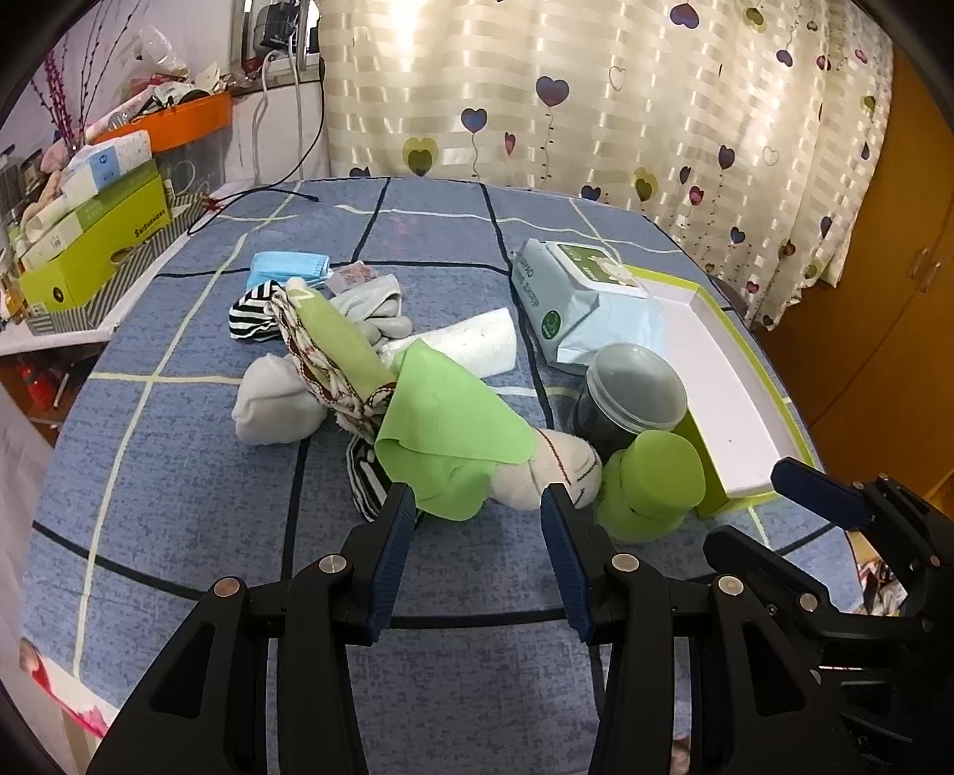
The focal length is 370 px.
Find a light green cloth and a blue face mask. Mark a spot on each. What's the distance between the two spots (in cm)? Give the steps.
Light green cloth: pixel (445, 434), depth: about 18.2 cm
Blue face mask: pixel (273, 264), depth: about 28.6 cm
Gap across the image: about 22.3 cm
Depth gap = 28.6 - 18.2 = 10.4 cm
Total distance = sqrt(gap across the image^2 + depth gap^2) = sqrt(22.3^2 + 10.4^2) = 24.6 cm
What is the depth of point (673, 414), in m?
0.20
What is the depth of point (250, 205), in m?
0.43
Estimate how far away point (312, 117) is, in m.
0.50
